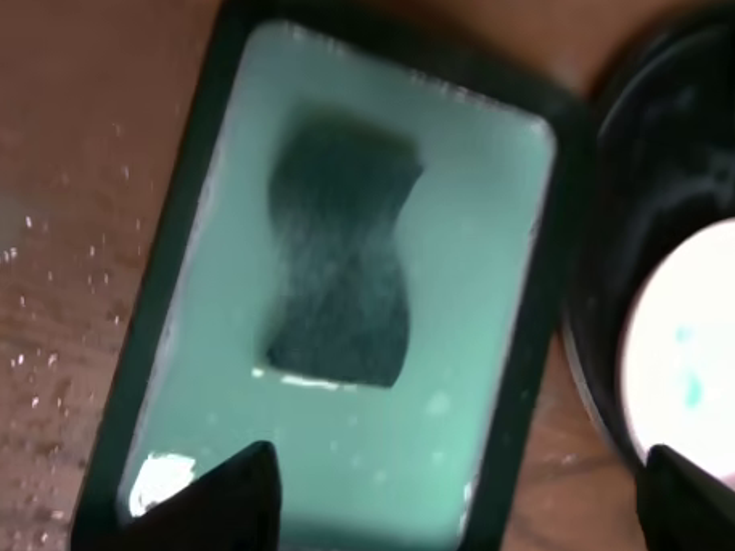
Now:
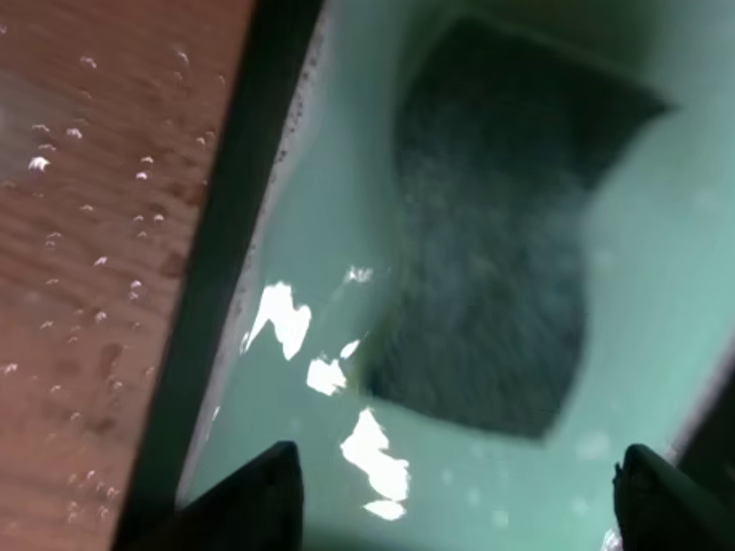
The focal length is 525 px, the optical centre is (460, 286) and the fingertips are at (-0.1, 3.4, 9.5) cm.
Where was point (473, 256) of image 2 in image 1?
[324, 263]
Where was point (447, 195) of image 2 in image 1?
[304, 230]
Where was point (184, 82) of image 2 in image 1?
[126, 189]
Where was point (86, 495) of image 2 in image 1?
[31, 520]
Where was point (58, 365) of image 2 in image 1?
[18, 400]
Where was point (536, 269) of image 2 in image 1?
[366, 268]
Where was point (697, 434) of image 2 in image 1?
[503, 379]
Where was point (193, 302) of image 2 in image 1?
[137, 331]
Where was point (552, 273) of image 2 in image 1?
[378, 273]
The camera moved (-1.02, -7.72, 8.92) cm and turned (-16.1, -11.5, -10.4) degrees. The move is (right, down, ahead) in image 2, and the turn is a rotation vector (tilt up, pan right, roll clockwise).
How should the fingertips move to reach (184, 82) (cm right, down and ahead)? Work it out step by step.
Match in image 1: (126, 189)
Lens distortion: small
With the camera's turn undone = (126, 189) rotated by (16.1, 11.5, 10.4) degrees = (268, -10)
Parallax in y = -10 - 82 = -92 px
Pixels from centre = -10 - 286 = -296 px
Depth = (focal length · move down - pixels from centre · move ahead) / parallax = (525 · (-7.72) - (-296) · 8.92) / (-92) = (-4053 - (-2640.32)) / (-92) = -1412.68 / (-92) = 15.4 cm
Right of the camera ≈ -8.3 cm
Down from the camera ≈ -6.0 cm
Offset = (right, down, depth) - fingertips = (-8.3, -6.0, 15.4) - (-0.1, 3.4, 9.5) = (-8.2, -9.4, 5.9) cm
Between the fingers? no
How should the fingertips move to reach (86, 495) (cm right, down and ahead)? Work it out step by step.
Match in image 1: (31, 520)
Lens distortion: small
With the camera's turn undone = (31, 520) rotated by (16.1, 11.5, 10.4) degrees = (185, 285)
Parallax in y = 285 - 495 = -210 px
Pixels from centre = 285 - 286 = -1 px
Depth = (focal length · move down - pixels from centre · move ahead) / parallax = (525 · (-7.72) - (-1) · 8.92) / (-210) = (-4053 - (-8.92)) / (-210) = -4044.08 / (-210) = 19.3 cm
Right of the camera ≈ -14.0 cm
Down from the camera ≈ 7.8 cm
Offset = (right, down, depth) - fingertips = (-14.0, 7.8, 19.3) - (-0.1, 3.4, 9.5) = (-13.9, 4.4, 9.8) cm
Between the fingers? no
